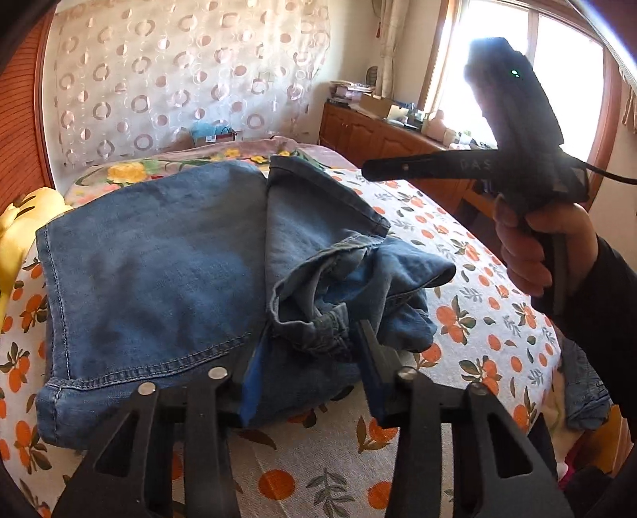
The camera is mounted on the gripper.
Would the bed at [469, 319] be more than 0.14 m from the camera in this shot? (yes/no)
yes

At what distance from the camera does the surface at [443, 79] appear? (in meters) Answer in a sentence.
The distance from the camera to the surface at [443, 79] comes out to 1.272 m.

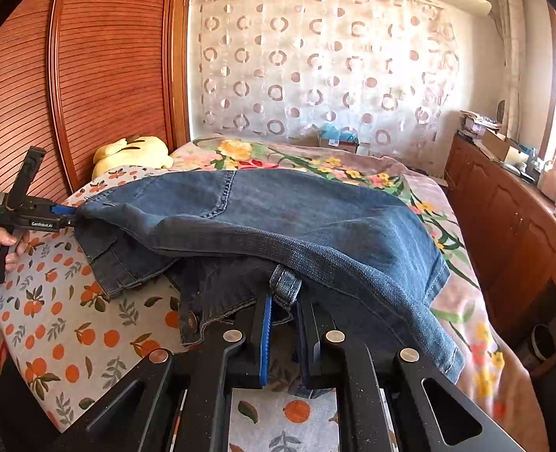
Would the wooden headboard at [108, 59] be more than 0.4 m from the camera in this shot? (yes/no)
yes

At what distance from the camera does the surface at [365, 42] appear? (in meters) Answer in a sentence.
The distance from the camera to the surface at [365, 42] comes out to 1.362 m.

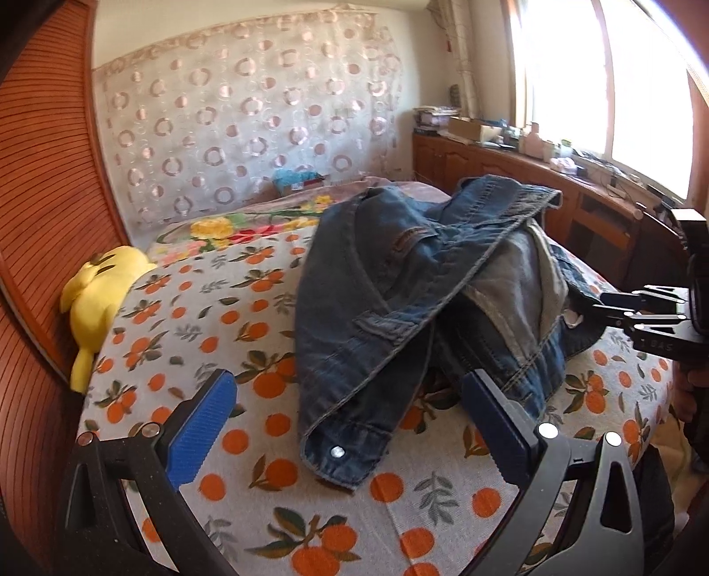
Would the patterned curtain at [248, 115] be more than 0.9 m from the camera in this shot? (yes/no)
yes

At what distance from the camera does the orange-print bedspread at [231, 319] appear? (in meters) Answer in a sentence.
The distance from the camera to the orange-print bedspread at [231, 319] comes out to 0.246 m.

